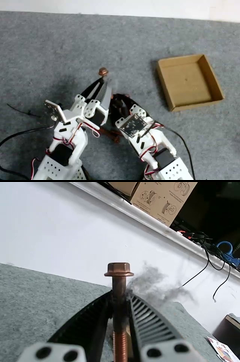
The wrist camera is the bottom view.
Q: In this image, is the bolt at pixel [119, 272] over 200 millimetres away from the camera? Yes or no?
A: no
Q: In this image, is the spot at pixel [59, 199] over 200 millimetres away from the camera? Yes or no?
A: yes
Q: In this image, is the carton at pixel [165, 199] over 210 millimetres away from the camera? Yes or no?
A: yes
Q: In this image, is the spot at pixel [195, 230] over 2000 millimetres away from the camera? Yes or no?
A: no
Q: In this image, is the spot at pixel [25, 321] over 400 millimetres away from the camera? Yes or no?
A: no
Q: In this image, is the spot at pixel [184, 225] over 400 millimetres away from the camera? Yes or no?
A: yes
